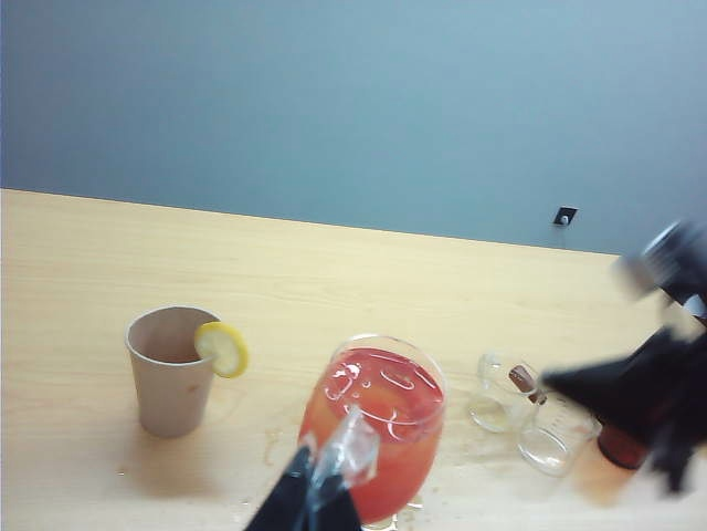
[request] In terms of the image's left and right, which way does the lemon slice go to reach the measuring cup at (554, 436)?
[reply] right
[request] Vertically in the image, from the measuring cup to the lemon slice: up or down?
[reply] up
